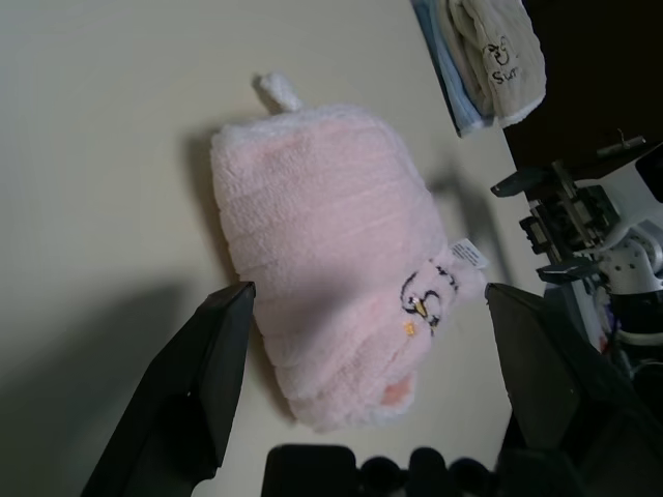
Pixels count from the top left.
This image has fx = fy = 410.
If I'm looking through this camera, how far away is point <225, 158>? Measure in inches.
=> Estimated at 6.0 inches.
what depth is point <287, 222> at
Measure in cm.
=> The depth is 15.5 centimetres.
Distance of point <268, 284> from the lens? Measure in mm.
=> Somewhere near 156 millimetres.
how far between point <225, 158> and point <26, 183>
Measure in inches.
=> Around 2.4 inches, point to point.
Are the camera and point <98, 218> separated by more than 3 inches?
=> yep
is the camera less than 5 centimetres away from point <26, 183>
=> nope
